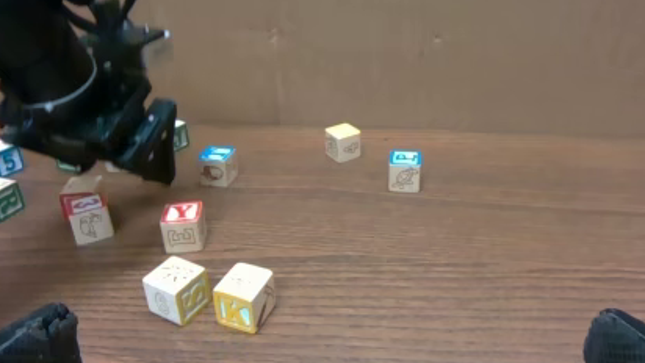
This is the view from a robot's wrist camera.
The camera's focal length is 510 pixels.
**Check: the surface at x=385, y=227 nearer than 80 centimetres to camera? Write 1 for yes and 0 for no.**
1

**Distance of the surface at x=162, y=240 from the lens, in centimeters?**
44.3 centimetres

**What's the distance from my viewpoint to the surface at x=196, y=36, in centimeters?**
61.5 centimetres

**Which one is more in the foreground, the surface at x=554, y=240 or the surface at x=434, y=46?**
The surface at x=554, y=240

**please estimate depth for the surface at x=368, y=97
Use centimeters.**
61.6 centimetres

